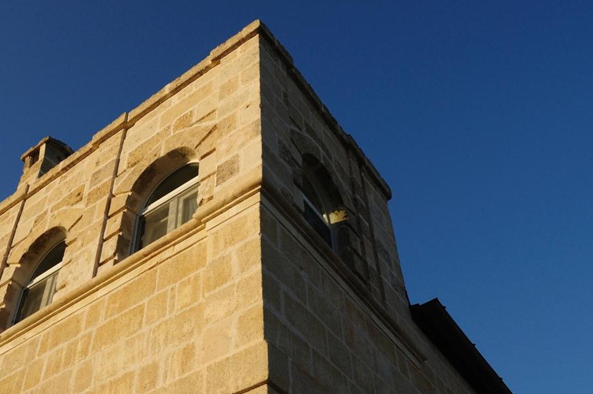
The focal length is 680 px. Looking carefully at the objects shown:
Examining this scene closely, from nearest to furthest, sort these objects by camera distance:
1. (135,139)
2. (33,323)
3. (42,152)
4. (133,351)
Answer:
(133,351)
(33,323)
(135,139)
(42,152)

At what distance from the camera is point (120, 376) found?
4418 millimetres

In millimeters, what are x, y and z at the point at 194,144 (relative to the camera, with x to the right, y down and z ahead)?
(-954, -491, 6334)

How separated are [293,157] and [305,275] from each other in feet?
5.31

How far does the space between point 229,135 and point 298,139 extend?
839mm

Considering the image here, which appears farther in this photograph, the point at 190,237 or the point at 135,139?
the point at 135,139

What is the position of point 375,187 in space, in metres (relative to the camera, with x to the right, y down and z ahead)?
(0.98, -0.12, 8.57)

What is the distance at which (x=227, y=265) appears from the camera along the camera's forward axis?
178 inches

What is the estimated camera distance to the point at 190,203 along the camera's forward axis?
606 cm

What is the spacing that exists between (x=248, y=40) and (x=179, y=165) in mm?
1472

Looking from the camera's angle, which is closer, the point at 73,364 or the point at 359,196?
the point at 73,364

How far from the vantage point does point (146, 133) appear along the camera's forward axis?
23.4ft

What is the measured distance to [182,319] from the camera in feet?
14.5

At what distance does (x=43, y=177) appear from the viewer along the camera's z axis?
26.3 ft

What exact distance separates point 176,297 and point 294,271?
0.84 m

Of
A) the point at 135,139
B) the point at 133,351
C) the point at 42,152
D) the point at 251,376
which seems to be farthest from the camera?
the point at 42,152

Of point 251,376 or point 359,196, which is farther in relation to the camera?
point 359,196

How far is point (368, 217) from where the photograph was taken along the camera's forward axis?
7.62 meters

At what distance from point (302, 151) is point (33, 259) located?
3.19 meters

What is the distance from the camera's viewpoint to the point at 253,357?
12.4 feet

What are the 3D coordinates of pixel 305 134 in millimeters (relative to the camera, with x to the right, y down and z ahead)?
(85, -615, 6832)

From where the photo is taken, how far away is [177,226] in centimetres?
590

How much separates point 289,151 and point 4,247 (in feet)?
12.0
